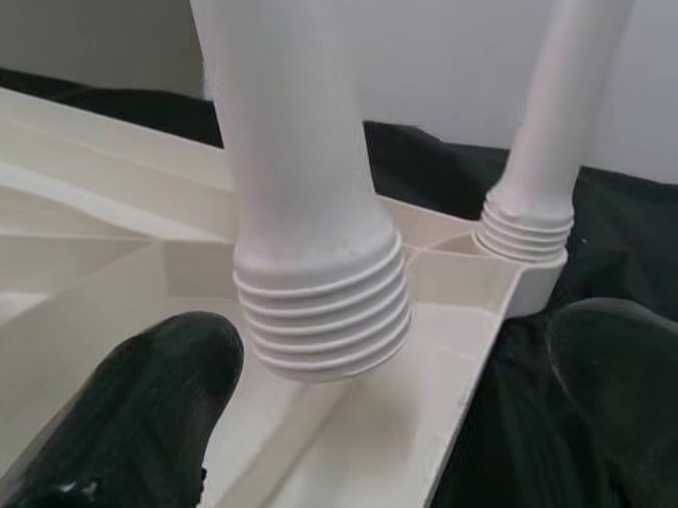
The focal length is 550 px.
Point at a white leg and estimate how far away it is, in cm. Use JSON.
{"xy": [526, 221], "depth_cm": 26.0}
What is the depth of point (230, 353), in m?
0.095
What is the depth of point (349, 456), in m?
0.188
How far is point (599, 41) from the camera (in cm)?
22.8
